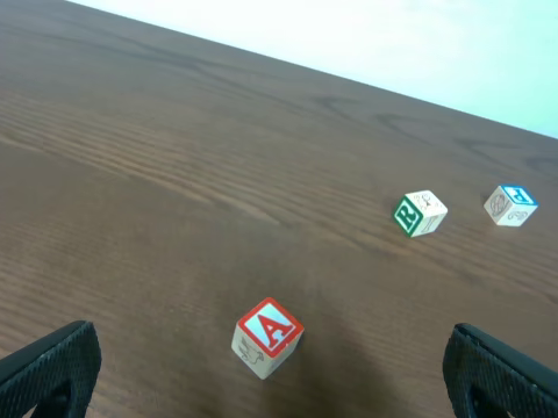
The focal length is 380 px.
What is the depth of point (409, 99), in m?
0.567
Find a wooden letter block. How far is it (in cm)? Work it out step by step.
Pixel: (510, 204)
Edge pixels: (494, 220), (525, 189)
Apparent span = sqrt((525 - 494)^2 + (220 - 189)^2) = 44 px
Actual span ≈ 4.3 cm
Distance = focal length * actual span / apparent span = 380 * 4.3 / 44 = 37.1 cm
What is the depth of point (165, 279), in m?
0.265
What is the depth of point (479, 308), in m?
0.299
